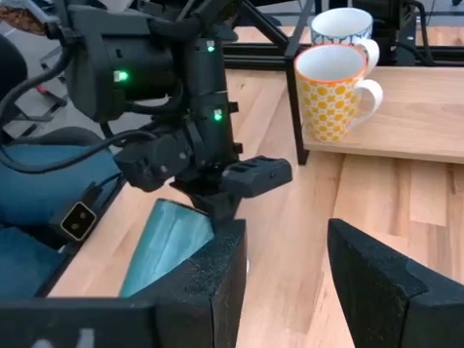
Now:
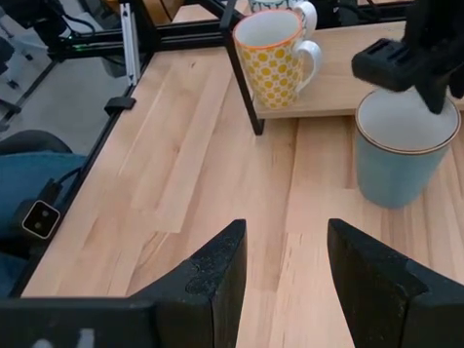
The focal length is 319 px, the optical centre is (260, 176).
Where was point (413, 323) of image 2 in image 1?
on the gripper
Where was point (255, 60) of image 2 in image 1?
[314, 93]
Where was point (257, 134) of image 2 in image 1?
[301, 163]
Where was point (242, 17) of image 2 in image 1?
[304, 47]
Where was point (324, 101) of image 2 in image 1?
[375, 140]
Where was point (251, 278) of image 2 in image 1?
[282, 315]
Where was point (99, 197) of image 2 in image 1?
[136, 205]
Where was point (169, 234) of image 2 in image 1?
hidden
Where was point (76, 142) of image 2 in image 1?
hidden
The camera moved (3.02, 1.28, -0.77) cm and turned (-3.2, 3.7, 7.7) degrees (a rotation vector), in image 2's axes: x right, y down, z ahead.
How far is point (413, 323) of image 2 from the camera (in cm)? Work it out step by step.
In image 1: it moves with the camera, so can't triangulate
Depth by eye ≈ 5.7 cm
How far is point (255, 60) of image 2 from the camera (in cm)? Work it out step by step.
In image 1: (314, 93)
Lens distortion: small
With the camera's turn undone = (314, 93) rotated by (3.2, -3.7, -7.7) degrees = (281, 69)
Shift in x = 281 - 255 = 26 px
Pixels from centre = 281 - 260 = 21 px
Depth = (focal length · move right - pixels from centre · move ahead) / shift = (319 · 3.02 - 21 · (-0.77)) / 26 = (963.38 - (-16.17)) / 26 = 979.55 / 26 = 37.7 cm
